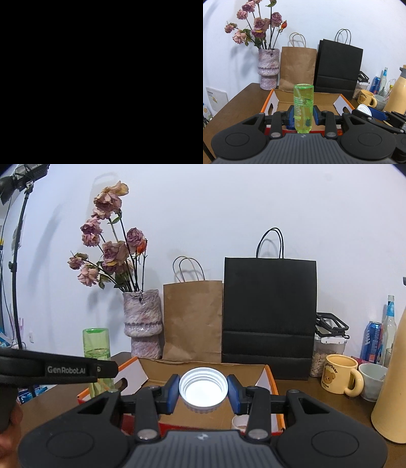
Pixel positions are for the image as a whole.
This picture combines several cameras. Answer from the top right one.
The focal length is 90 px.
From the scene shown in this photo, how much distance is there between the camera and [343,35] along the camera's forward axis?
0.528 m

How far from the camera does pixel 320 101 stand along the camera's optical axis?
18.00 inches

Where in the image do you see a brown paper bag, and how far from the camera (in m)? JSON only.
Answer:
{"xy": [297, 68], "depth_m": 0.543}

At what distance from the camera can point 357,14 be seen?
0.457 metres

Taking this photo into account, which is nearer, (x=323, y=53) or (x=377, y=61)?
(x=323, y=53)

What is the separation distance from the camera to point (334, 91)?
54.0cm

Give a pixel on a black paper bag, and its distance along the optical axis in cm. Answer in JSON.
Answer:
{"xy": [337, 70], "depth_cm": 50.1}

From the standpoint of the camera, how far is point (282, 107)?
406 mm

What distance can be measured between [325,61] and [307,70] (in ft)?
0.395

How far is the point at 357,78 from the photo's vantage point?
506 millimetres

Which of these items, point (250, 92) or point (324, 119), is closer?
point (324, 119)

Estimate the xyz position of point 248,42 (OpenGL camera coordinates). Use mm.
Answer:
(-394, 299, -545)

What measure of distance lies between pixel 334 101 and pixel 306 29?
46.0 centimetres

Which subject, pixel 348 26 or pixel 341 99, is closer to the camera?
pixel 341 99

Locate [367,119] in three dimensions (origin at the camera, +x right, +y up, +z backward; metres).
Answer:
(0.102, -0.056, -0.118)

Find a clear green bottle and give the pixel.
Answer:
[303, 107]

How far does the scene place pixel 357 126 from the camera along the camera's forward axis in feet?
0.209

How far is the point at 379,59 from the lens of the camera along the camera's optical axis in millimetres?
570

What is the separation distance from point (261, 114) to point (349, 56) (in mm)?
520

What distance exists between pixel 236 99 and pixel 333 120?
1.602 ft
